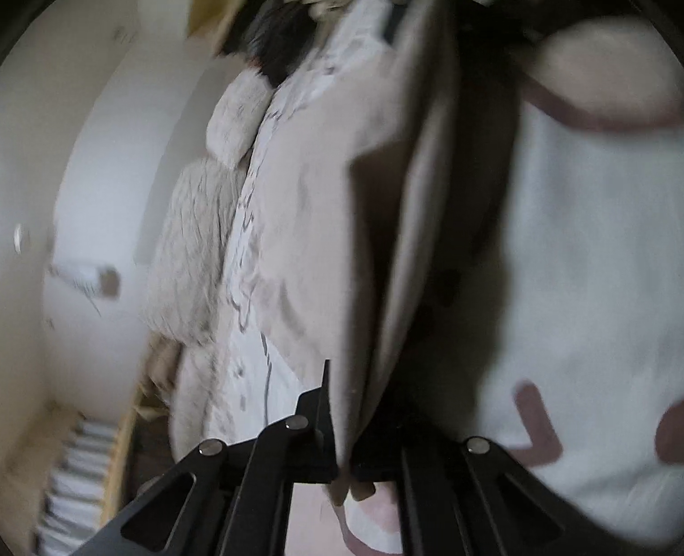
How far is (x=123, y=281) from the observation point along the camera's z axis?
1.02 meters

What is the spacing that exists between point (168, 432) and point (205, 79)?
1.73 metres

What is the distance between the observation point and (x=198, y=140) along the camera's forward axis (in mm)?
1142

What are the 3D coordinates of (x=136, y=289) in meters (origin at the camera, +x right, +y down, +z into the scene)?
(-0.983, 0.034, 1.052)

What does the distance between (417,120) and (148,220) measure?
54.56 inches

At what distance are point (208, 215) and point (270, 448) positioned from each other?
2.999 feet

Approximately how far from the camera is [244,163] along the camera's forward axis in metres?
0.81

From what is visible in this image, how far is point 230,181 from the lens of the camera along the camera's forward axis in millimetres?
813

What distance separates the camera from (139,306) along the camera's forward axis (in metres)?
1.06

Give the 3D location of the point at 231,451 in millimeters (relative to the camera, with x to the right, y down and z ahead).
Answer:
(-33, 51, 65)

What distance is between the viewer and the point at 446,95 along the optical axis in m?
0.08

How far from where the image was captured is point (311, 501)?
5.30 inches

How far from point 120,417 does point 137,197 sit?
115.3cm

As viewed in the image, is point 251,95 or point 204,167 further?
point 204,167

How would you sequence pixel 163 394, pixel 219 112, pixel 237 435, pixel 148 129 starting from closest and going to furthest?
pixel 237 435, pixel 219 112, pixel 163 394, pixel 148 129

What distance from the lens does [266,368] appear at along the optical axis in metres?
0.28

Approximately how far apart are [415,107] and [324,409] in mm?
114

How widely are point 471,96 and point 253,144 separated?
2.842ft

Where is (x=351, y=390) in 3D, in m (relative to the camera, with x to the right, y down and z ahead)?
(0.003, 0.033, 0.077)

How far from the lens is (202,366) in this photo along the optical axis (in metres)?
0.64

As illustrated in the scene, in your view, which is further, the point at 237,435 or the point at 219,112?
the point at 219,112

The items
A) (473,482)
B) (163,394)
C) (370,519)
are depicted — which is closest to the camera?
(473,482)

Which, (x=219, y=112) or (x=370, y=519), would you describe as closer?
(x=370, y=519)
